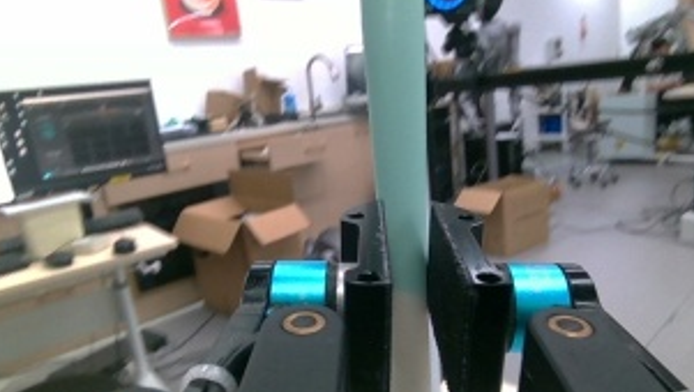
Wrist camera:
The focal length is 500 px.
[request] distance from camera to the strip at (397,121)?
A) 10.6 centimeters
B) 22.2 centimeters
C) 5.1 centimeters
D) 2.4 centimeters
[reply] A) 10.6 centimeters
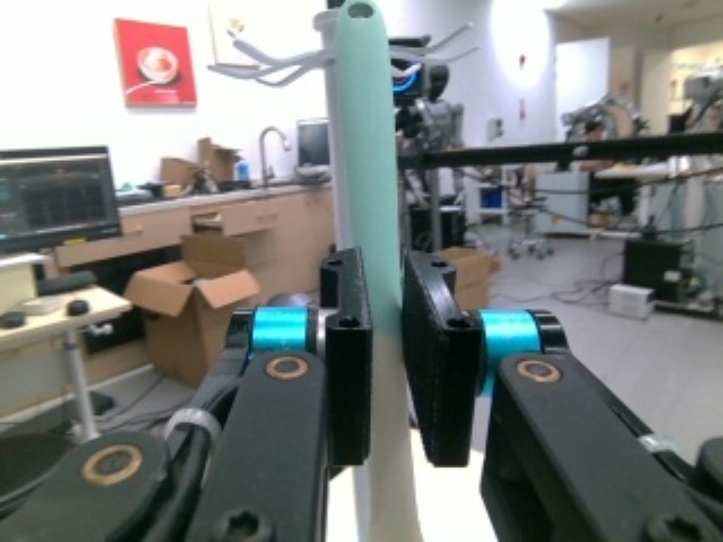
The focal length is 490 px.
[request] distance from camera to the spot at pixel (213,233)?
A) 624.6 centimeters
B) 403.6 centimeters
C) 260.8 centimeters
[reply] C) 260.8 centimeters
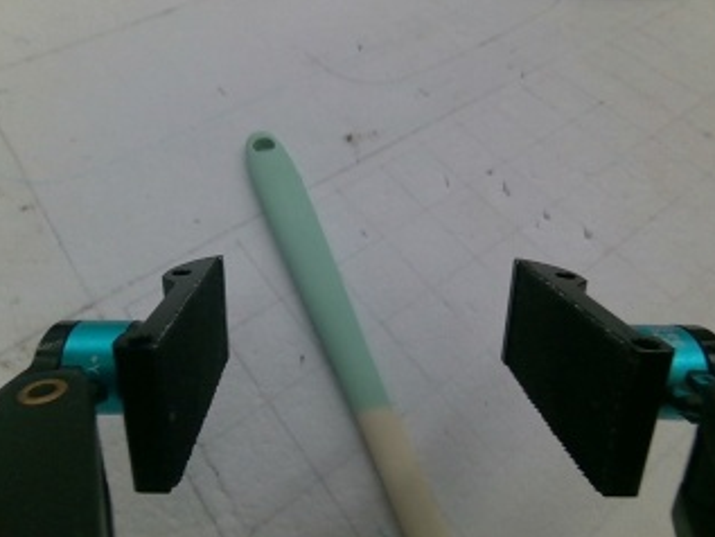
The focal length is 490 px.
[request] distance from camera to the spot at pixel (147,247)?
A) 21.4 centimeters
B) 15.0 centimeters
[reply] B) 15.0 centimeters
